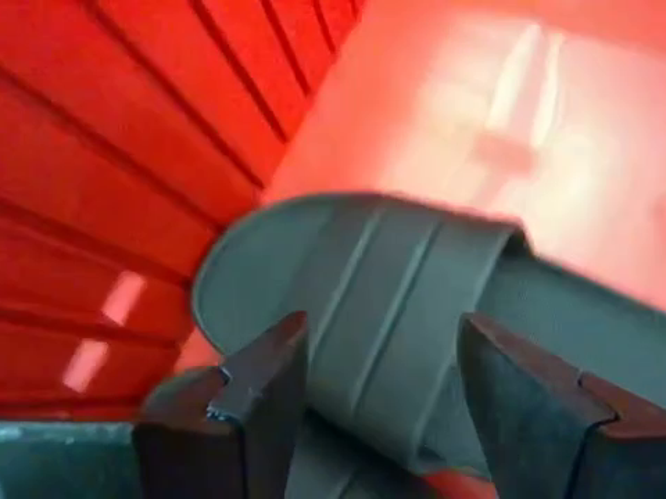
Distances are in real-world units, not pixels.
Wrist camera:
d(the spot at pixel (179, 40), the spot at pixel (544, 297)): 176mm
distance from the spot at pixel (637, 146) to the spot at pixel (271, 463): 238mm
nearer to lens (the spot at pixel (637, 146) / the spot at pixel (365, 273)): the spot at pixel (365, 273)
